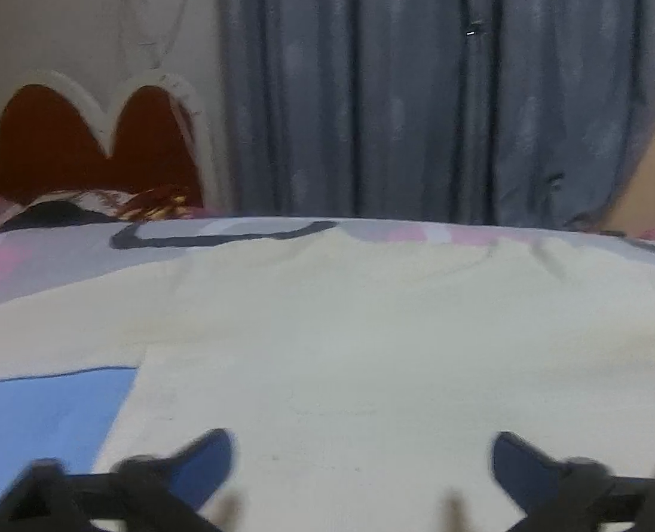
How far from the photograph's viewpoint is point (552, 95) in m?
1.001

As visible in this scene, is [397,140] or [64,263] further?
[397,140]

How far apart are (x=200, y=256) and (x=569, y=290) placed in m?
0.309

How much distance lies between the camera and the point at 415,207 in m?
1.253

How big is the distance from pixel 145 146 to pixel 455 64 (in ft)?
3.076

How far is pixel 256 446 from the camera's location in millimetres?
195

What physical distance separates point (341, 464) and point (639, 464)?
0.146m

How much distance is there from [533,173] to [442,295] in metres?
0.956

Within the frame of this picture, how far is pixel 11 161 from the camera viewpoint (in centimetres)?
134.1

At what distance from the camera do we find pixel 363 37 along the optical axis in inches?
40.75

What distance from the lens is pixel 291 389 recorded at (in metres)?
0.230

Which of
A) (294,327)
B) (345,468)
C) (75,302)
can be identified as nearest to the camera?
(345,468)

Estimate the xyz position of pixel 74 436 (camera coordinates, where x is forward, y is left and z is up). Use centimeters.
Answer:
(20.3, 14.3, -8.7)

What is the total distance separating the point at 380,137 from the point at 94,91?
3.137 ft

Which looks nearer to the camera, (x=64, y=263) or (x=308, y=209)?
(x=64, y=263)

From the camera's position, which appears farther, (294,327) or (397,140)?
(397,140)

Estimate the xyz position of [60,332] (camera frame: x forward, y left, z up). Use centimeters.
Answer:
(29.2, 20.5, -4.3)

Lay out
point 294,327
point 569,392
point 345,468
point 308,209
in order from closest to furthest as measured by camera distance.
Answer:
point 345,468 < point 569,392 < point 294,327 < point 308,209

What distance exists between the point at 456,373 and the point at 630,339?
13.1cm

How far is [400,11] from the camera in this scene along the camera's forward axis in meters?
1.024

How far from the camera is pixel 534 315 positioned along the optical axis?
27.6cm

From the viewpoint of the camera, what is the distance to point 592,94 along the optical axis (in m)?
0.970

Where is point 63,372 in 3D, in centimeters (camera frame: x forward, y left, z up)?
(25.1, 17.8, -6.3)
